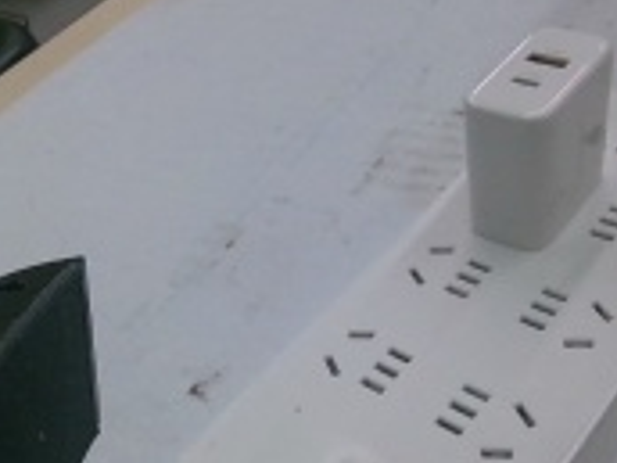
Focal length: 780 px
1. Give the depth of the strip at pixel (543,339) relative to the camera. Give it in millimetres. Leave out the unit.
217
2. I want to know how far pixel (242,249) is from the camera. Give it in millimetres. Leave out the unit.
319
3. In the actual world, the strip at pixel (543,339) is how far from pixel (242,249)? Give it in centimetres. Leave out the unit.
14.0
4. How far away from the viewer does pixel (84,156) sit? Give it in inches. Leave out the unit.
15.8
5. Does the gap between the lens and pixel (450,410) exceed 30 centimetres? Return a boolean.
false
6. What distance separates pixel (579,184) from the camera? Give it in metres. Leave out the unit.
0.250
